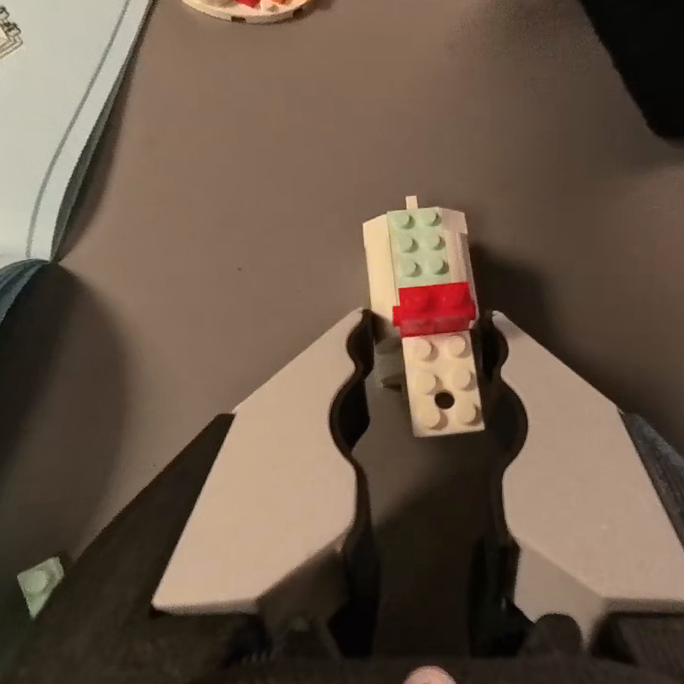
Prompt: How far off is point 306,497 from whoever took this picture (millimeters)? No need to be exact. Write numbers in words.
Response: seventy-eight millimetres

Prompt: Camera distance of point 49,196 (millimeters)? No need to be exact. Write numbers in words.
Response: one hundred seventy millimetres

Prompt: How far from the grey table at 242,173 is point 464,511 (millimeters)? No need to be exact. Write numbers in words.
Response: one hundred thirty-five millimetres

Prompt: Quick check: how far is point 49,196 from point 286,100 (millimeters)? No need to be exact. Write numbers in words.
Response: eighty-four millimetres

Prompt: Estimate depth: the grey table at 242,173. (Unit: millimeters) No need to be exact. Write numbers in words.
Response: one hundred eighty-one millimetres

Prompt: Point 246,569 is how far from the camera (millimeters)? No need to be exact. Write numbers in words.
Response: sixty-nine millimetres

